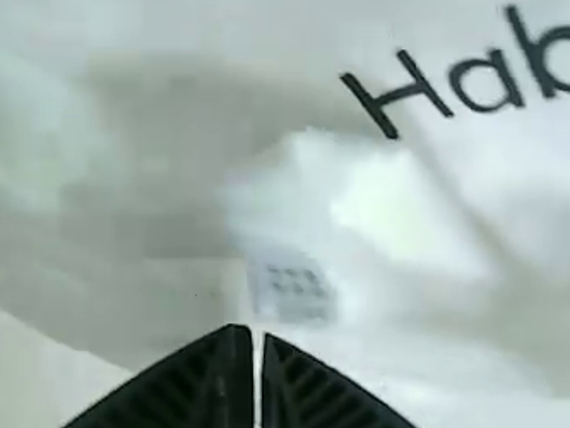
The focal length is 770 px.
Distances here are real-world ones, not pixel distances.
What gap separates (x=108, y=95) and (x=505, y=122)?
0.09 meters

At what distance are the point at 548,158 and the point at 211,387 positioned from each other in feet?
0.32

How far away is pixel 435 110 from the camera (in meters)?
0.17

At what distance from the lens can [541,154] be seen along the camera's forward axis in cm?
17.2

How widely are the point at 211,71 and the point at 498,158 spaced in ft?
0.22

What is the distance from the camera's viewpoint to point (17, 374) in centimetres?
20.5

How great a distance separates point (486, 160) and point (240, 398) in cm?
8.1

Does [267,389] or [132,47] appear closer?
[267,389]

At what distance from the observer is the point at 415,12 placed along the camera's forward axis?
16.3 centimetres

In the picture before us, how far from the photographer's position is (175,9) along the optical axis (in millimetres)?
162

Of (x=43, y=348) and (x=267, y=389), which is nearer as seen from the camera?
(x=267, y=389)

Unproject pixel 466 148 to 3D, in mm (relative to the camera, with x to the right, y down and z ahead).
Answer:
(40, -15, 171)

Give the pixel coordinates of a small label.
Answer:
(288, 285)

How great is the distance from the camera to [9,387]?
207 millimetres

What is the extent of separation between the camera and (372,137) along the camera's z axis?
16.8 cm

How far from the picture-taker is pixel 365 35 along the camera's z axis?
6.45 inches

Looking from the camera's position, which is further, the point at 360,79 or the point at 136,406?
the point at 360,79

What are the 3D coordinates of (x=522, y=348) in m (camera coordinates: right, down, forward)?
(0.058, 0.033, 0.188)
